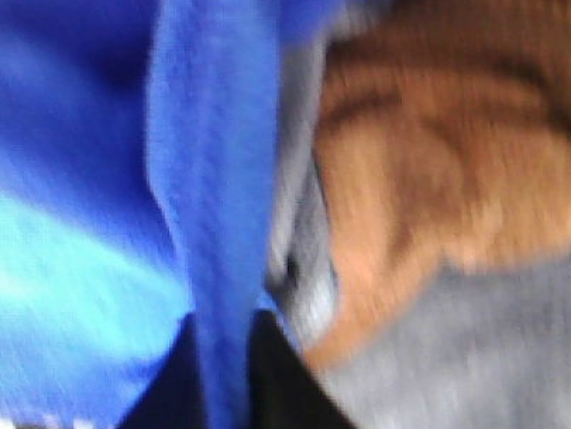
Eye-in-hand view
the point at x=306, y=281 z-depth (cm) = 15.7
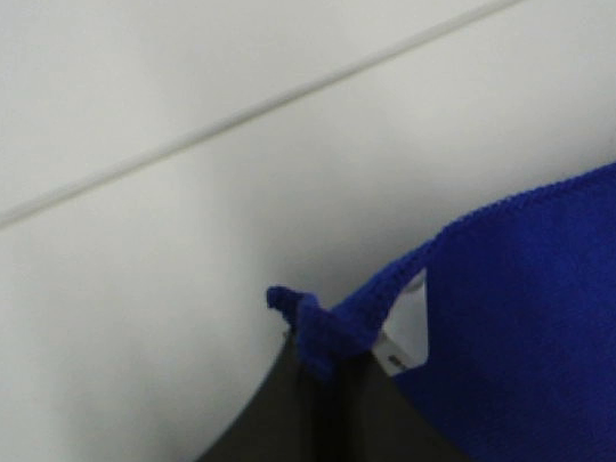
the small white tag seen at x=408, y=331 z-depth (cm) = 16.8
